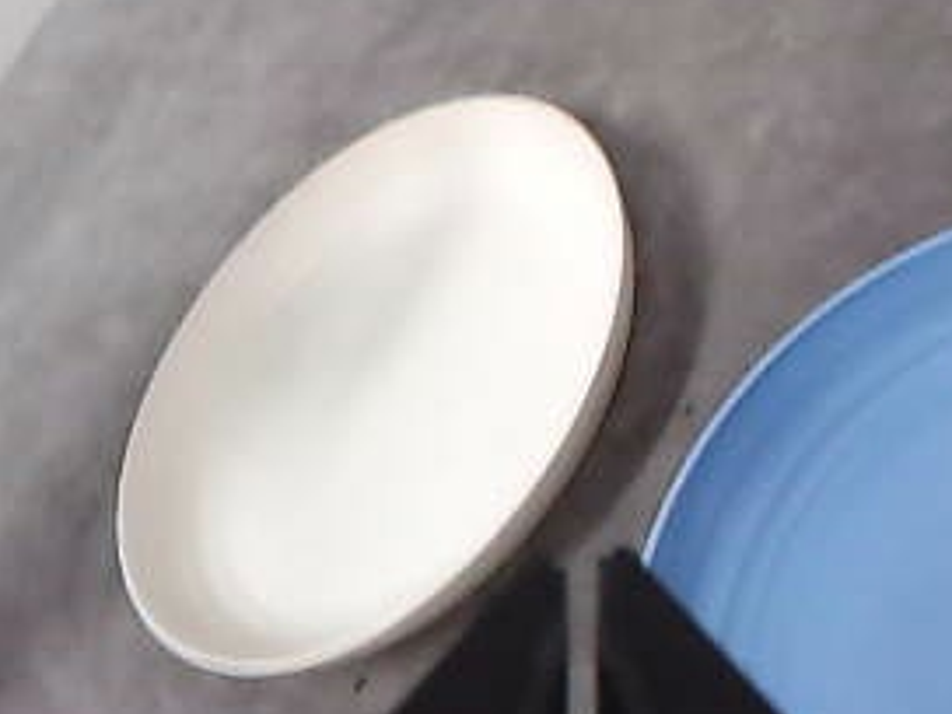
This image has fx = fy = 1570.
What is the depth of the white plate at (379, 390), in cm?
47.0
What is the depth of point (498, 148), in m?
0.526
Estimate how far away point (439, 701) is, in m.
0.096
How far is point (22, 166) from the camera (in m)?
0.775
